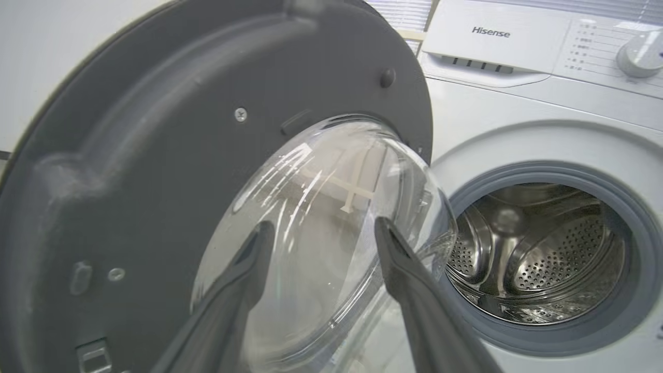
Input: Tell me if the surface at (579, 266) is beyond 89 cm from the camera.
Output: No.
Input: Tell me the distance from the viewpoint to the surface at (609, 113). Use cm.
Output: Estimated at 31 cm.
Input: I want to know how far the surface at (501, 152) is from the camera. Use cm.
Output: That's 37 cm.
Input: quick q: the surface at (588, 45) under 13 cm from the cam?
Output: No.
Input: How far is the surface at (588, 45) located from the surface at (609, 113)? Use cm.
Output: About 9 cm, straight-line.
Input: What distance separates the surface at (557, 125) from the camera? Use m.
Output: Roughly 0.34 m.
